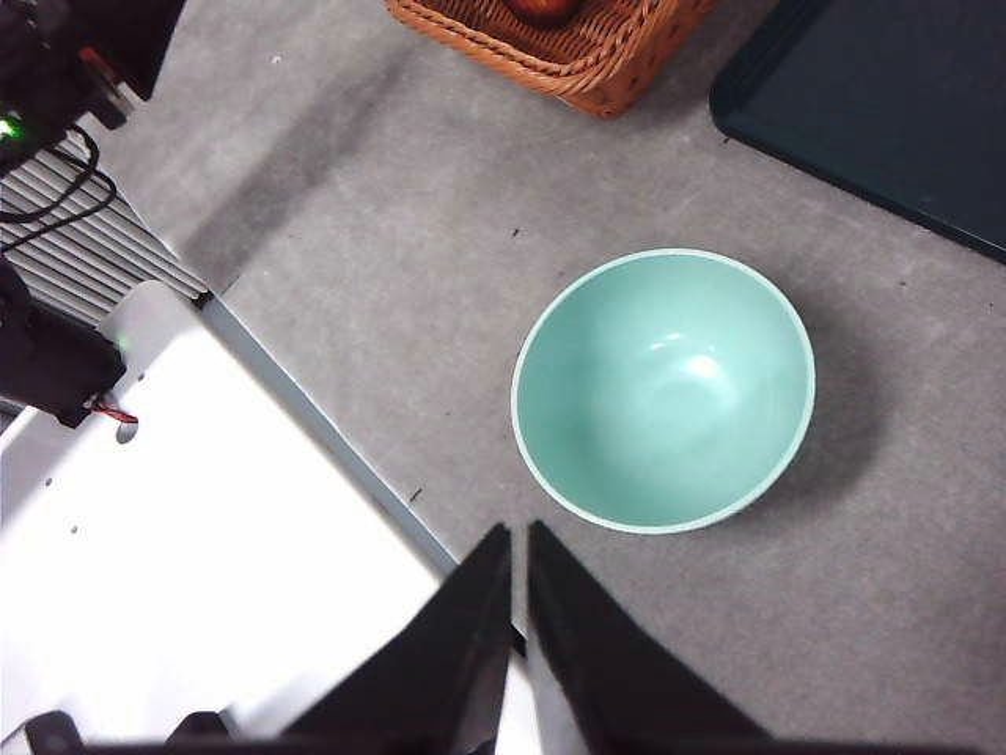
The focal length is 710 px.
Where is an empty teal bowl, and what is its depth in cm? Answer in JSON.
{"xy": [664, 390], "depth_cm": 33.6}
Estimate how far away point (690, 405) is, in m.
0.33
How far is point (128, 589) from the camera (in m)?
0.42
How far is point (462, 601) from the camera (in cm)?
9.2
